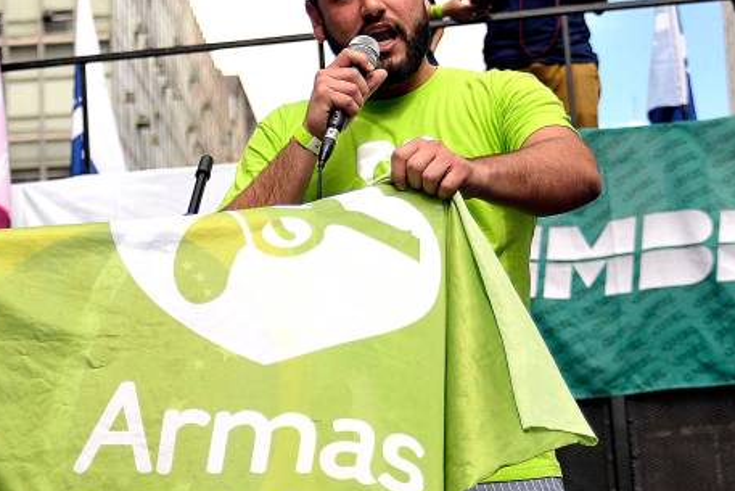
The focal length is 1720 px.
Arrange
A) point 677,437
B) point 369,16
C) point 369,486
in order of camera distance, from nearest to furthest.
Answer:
point 369,486, point 369,16, point 677,437

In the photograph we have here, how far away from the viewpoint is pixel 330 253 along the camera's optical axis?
3028mm

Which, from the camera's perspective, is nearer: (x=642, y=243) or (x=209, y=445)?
(x=209, y=445)

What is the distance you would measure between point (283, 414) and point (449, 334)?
0.33 m

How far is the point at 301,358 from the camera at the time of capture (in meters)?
2.91

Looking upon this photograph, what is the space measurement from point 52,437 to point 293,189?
71 cm

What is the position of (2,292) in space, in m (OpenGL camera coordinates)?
(-0.66, -0.08, -3.06)

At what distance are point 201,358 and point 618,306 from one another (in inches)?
188

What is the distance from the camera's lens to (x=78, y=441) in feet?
9.55

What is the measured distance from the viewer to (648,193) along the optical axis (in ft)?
25.0

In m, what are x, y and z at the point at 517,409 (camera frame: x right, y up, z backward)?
(0.25, -0.28, -2.92)

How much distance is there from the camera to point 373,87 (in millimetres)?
3305

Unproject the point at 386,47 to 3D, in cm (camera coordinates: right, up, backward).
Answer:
(4, 40, -350)

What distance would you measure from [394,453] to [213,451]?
304 millimetres

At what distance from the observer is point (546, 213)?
3.27 m

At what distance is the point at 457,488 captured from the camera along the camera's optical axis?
2877 millimetres

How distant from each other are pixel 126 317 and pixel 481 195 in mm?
698

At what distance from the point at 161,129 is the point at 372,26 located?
240 feet

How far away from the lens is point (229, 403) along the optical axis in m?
2.90

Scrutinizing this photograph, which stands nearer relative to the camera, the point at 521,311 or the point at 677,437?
the point at 521,311

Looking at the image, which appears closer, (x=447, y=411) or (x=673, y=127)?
(x=447, y=411)

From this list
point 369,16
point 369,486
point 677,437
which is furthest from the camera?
point 677,437

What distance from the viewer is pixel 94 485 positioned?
2.88m
